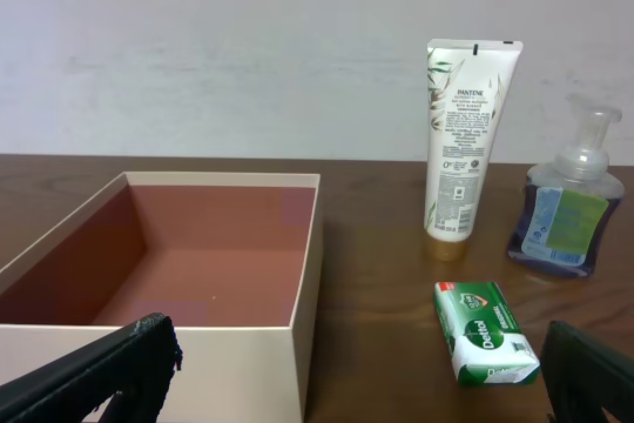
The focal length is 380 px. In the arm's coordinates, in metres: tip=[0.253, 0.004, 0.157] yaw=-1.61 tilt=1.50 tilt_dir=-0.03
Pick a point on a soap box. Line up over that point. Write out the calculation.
Soap box: at (493, 357)
Spot straight below the gripper: below the image
Error right in the image ≈ 0.092 m
Error up in the image ≈ 0.115 m
Image right, in the arm's axes = (cos(yaw), sin(yaw)) = (cos(-1.61), sin(-1.61)) = (-0.039, -0.999)
Image up, in the arm's axes = (-sin(yaw), cos(yaw)) = (0.999, -0.039)
Move = error right · image right + error up · image up = 0.092 · (-0.039, -0.999) + 0.115 · (0.999, -0.039) = (0.111, -0.096) m
Target = tip + move = (0.253, 0.004) + (0.111, -0.096) = (0.364, -0.092) m
Length of the move = √(0.111² + (-0.096)²) = 0.147 m
Lined up to begin with (within 0.02 m)? 0.147 ≥ 0.02, so no
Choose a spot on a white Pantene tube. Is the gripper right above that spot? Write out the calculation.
White Pantene tube: at (470, 65)
Spot straight below the gripper: below the image
Error right in the image ≈ 0.096 m
Error up in the image ≈ 0.269 m
Image right, in the arm's axes = (cos(yaw), sin(yaw)) = (cos(-1.61), sin(-1.61)) = (-0.039, -0.999)
Image up, in the arm's axes = (-sin(yaw), cos(yaw)) = (0.999, -0.039)
Move = error right · image right + error up · image up = 0.096 · (-0.039, -0.999) + 0.269 · (0.999, -0.039) = (0.265, -0.106) m
Target = tip + move = (0.253, 0.004) + (0.265, -0.106) = (0.518, -0.102) m
Length of the move = √(0.265² + (-0.106)²) = 0.285 m
Lined up (within 0.02 m)? 0.285 ≥ 0.02, so no
